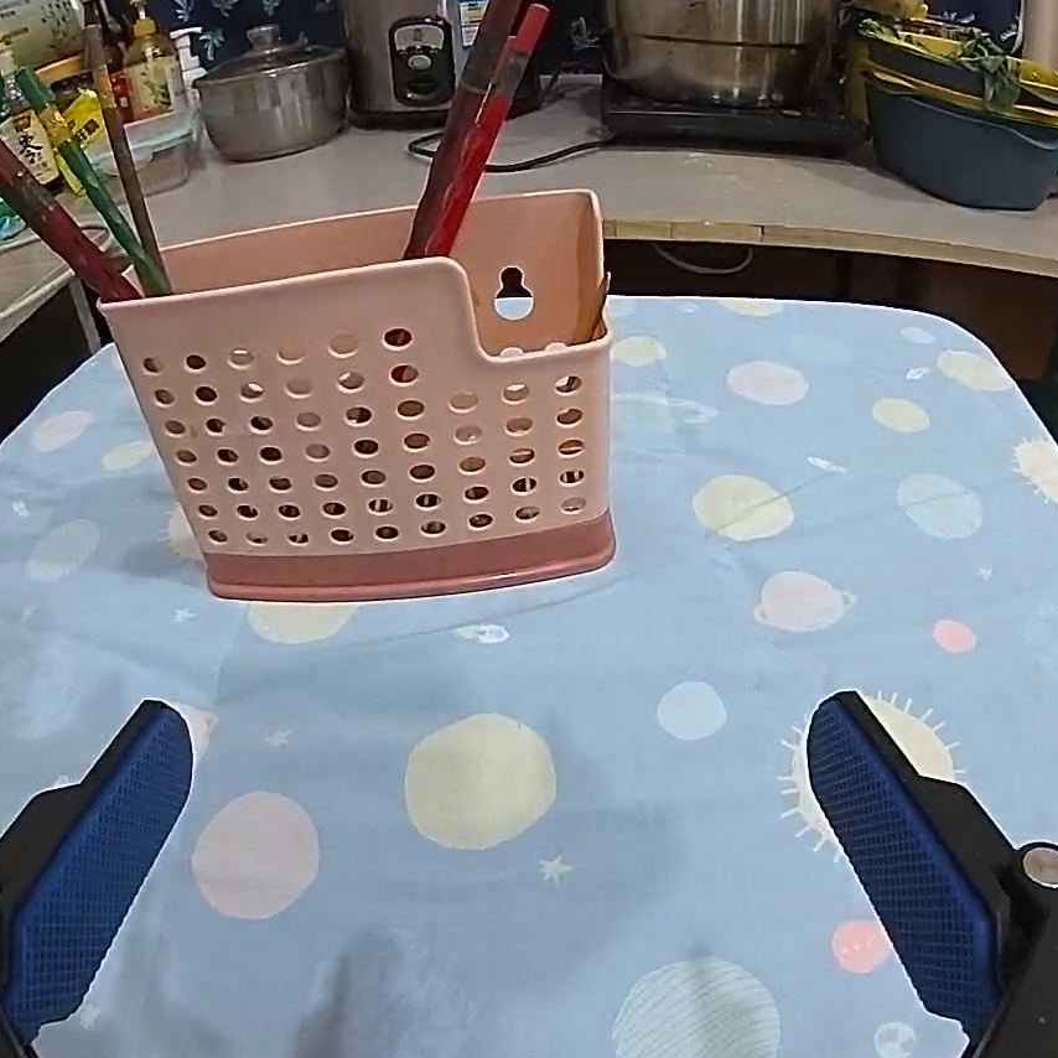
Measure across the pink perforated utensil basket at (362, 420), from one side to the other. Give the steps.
Physical span ≈ 16.0 cm
Edge pixels: (344, 215), (396, 596)
Span in pixels = √((396 - 344)² + (596 - 215)²) = 385 px
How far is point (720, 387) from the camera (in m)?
0.430
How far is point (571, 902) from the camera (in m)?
0.217
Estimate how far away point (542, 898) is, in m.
0.219
